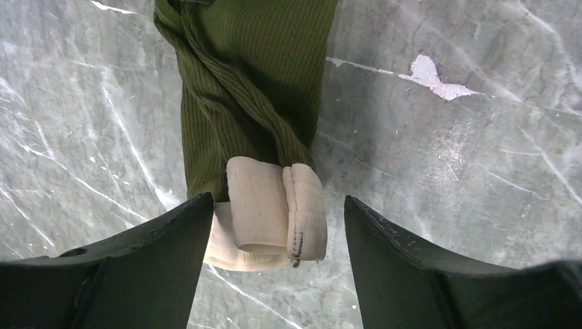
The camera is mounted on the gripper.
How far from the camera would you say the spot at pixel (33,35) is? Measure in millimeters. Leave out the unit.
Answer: 187
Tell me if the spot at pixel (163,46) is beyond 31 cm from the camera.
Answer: No
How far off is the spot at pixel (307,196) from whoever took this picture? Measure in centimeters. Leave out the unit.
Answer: 12.0
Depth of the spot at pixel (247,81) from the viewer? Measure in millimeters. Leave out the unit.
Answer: 137
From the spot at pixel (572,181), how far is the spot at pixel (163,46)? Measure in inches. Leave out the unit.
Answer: 9.0
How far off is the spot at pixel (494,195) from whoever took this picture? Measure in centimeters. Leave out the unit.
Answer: 15.6
